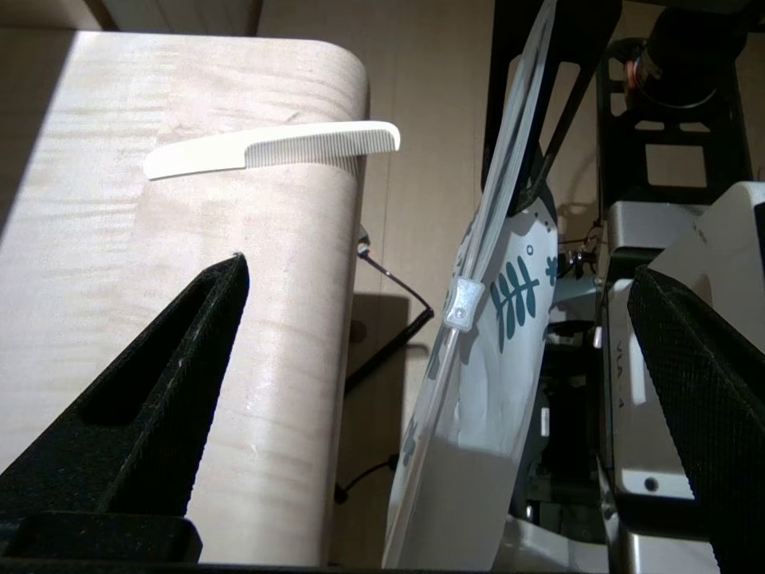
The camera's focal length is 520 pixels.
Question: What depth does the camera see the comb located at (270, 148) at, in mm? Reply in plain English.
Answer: The camera is separated from the comb located at (270, 148) by 340mm.

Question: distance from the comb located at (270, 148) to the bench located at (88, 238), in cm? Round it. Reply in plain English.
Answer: The 3D distance between the comb located at (270, 148) and the bench located at (88, 238) comes to 13cm.

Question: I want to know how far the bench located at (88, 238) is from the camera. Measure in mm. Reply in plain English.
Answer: Looking through the camera, the bench located at (88, 238) is about 321mm away.

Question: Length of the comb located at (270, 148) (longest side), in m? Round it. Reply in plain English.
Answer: The length of the comb located at (270, 148) is about 0.17m.

